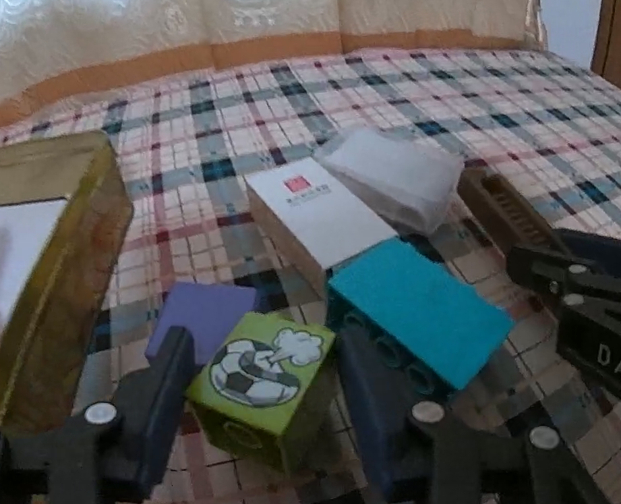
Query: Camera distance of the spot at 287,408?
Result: about 0.10 meters
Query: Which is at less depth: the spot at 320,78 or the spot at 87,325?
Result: the spot at 87,325
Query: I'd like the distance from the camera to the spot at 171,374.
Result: about 0.09 meters
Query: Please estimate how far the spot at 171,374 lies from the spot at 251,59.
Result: about 0.39 meters
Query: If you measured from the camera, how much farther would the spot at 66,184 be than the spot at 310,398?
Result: about 0.11 meters
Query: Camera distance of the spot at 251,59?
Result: about 0.40 meters
